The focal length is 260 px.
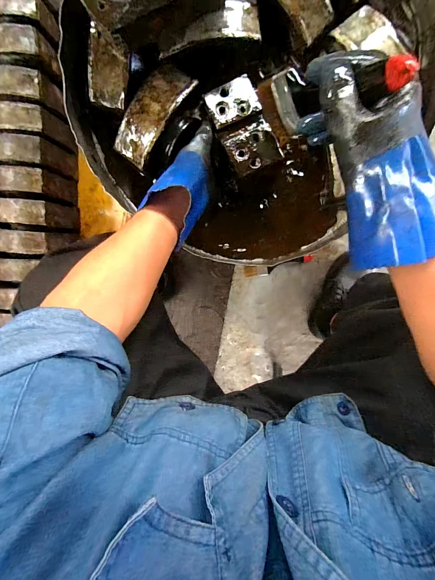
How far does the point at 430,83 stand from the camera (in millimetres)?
409

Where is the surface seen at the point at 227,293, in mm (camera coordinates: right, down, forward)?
(31, 10, 847)

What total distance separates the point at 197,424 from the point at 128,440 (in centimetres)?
6.4

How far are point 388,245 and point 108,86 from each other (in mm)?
464

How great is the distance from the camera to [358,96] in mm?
232

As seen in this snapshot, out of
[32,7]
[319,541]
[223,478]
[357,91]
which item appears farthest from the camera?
[32,7]

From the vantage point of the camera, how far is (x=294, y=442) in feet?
0.87

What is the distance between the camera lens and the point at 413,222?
23.1cm

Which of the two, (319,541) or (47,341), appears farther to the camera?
(47,341)

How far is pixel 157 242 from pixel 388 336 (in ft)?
1.16

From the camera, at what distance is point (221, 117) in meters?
0.41

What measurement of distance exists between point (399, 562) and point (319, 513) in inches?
2.25

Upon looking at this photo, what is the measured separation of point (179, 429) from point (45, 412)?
0.11m

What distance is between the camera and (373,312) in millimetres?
403

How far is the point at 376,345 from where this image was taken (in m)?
0.40

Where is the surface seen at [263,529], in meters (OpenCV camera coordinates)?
(0.033, 0.169, 0.185)

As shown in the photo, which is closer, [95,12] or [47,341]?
[47,341]

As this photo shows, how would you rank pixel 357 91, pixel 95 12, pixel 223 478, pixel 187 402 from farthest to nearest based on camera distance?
pixel 95 12 > pixel 187 402 > pixel 357 91 > pixel 223 478

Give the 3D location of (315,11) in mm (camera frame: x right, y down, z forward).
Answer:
(143, -407, 383)

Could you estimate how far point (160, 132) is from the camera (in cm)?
41.4

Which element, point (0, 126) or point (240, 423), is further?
point (0, 126)

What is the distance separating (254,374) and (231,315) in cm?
21.8

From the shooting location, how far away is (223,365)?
34.77 inches
